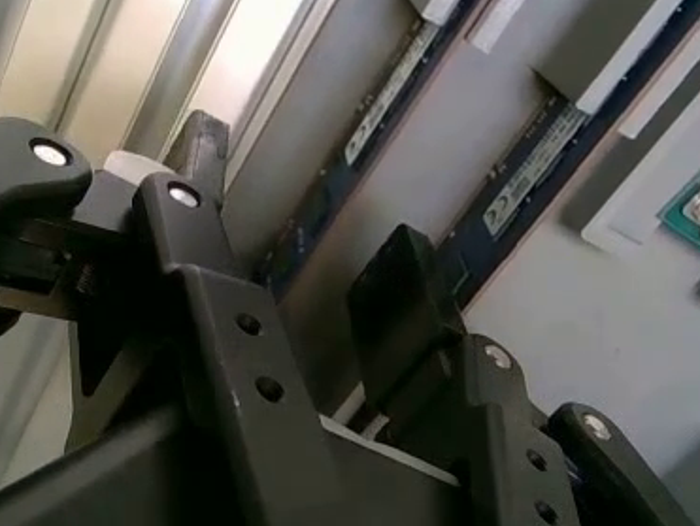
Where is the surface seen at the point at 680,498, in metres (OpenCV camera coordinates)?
(0.096, 0.069, 0.232)

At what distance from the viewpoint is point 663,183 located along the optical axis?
6.85 inches

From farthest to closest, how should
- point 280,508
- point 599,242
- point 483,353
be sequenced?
1. point 599,242
2. point 483,353
3. point 280,508

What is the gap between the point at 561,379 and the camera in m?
0.215

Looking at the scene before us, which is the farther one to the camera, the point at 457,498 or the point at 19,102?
the point at 19,102

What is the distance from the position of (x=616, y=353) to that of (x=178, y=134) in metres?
0.134

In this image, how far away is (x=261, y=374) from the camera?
0.082 meters

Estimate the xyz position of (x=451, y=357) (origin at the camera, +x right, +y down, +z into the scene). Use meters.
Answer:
(0.017, 0.016, 0.129)

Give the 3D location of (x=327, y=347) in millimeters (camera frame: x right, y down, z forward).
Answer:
(-6, 22, 197)

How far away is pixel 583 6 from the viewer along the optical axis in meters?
0.159

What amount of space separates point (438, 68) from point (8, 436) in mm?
164

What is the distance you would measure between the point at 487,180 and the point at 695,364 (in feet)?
0.287

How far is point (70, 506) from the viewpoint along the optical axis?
6.3 cm

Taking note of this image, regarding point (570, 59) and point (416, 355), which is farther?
point (570, 59)

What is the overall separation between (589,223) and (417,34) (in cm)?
6.2

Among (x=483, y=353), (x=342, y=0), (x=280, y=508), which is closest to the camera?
(x=280, y=508)

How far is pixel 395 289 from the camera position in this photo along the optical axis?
0.491ft

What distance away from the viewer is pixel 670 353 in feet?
0.703

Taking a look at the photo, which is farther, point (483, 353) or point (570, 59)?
point (570, 59)

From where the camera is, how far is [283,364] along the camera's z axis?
0.282 ft

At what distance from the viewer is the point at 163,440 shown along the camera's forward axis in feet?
0.248

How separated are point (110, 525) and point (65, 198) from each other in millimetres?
54

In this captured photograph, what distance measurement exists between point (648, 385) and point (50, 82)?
178mm
